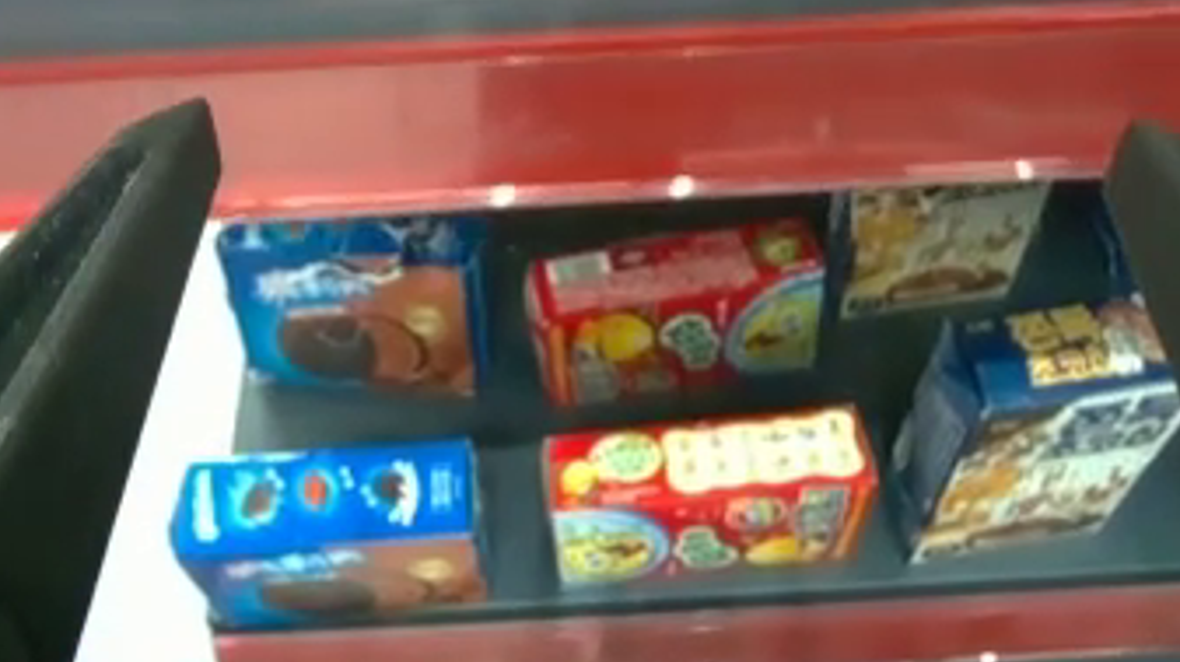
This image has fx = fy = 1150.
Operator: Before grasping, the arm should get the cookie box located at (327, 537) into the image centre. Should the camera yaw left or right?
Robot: left
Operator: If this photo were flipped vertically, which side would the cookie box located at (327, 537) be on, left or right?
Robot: left
